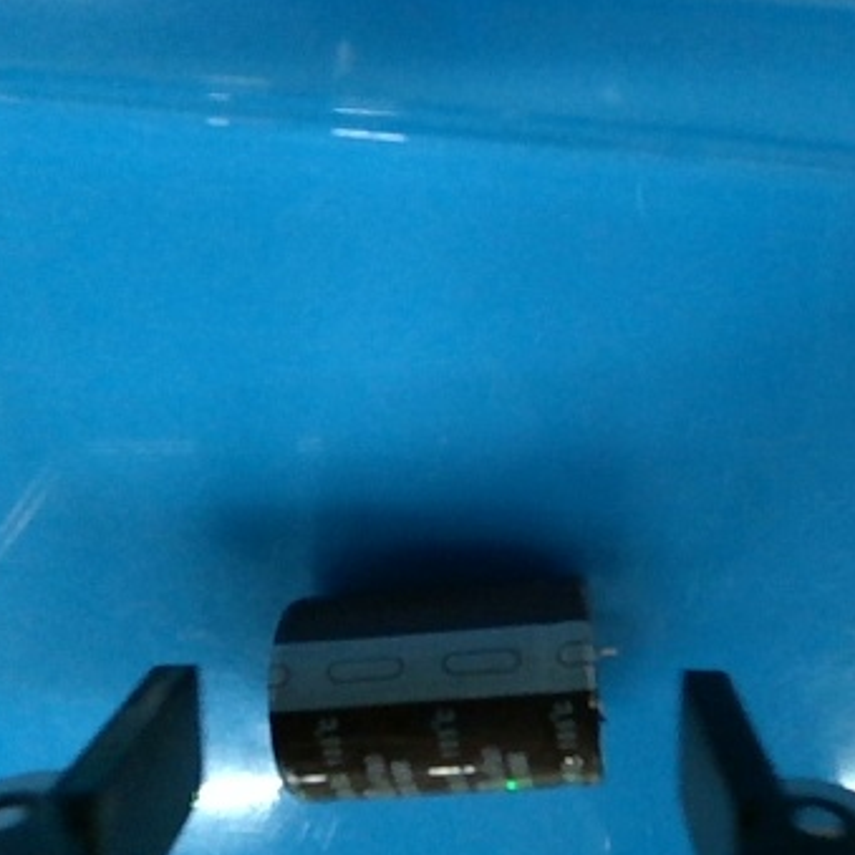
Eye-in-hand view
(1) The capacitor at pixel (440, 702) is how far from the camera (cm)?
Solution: 13.4 centimetres, roughly.
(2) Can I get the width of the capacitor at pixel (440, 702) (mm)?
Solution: 29 millimetres or so.
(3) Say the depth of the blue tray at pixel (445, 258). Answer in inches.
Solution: Close to 5.2 inches.
